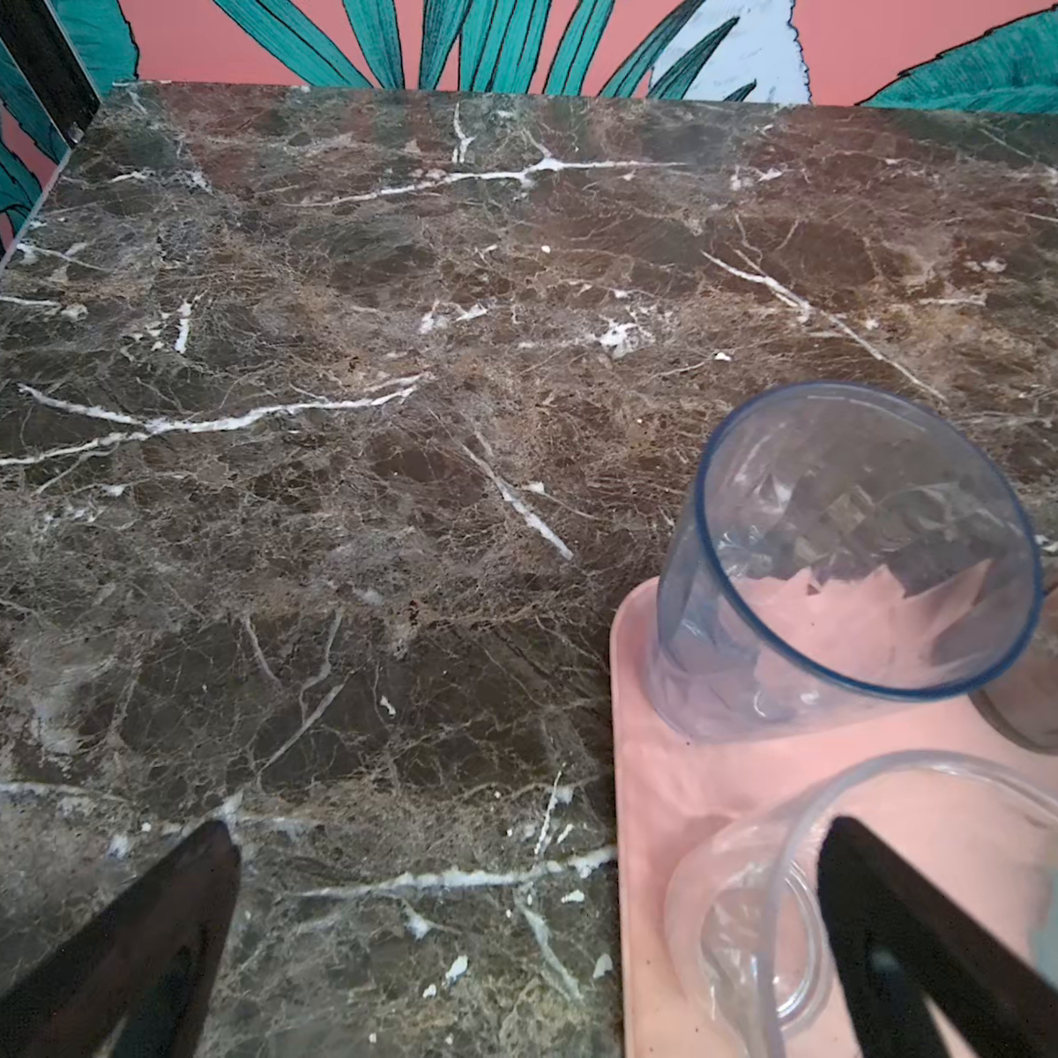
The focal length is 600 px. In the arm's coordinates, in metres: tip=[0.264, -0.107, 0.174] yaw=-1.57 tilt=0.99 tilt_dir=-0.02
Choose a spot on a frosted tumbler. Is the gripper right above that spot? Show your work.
Frosted tumbler: at (847, 487)
Going straight down, the gripper lands at: (501, 870)
Offset right in the picture ≈ 0.103 m
Offset up in the picture ≈ 0.093 m
Picture right, in the arm's axes = (cos(yaw), sin(yaw)) = (cos(-1.57), sin(-1.57)) = (0.001, -1.000)
Picture up, in the arm's axes = (-sin(yaw), cos(yaw)) = (1.000, 0.001)
Move = offset right × picture right + offset up × picture up = 0.103 × (0.001, -1.000) + 0.093 × (1.000, 0.001) = (0.093, -0.103) m
New position = tip + move = (0.264, -0.107) + (0.093, -0.103) = (0.357, -0.210) m
Length of the move = √(0.093² + (-0.103)²) = 0.139 m
Lined up (within 0.02 m)? 0.139 ≥ 0.02, so no
